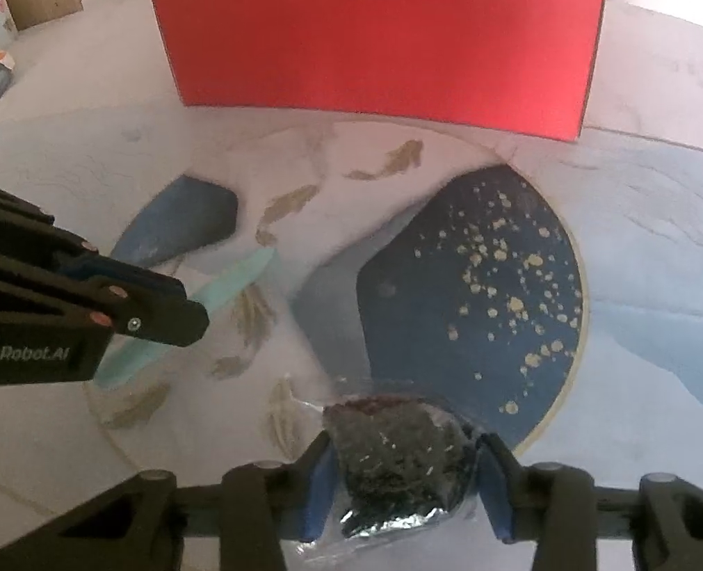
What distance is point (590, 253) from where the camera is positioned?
22.8cm

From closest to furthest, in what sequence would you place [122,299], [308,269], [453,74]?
1. [122,299]
2. [308,269]
3. [453,74]

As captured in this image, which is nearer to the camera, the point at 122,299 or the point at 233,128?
the point at 122,299

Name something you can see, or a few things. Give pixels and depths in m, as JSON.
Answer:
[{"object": "bag", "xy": [398, 460], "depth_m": 0.125}, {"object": "box", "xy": [381, 42], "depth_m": 0.272}]

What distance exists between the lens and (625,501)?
0.256ft

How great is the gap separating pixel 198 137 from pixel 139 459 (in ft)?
0.72

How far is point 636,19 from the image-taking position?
0.42m

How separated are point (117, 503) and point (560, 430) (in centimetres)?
15.5

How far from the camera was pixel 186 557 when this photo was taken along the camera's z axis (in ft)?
0.52

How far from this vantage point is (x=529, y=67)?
0.25 metres

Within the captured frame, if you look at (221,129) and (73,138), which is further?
(73,138)

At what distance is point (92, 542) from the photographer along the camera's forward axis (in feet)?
0.20

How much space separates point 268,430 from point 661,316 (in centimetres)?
17.6

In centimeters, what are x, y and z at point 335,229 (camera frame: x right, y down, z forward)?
(-0.8, -2.7, 25.4)

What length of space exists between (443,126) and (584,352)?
17.1 cm

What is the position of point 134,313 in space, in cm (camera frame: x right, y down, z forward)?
(-6.7, 0.8, 15.0)

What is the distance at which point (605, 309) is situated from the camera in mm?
207

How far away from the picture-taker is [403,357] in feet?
0.67
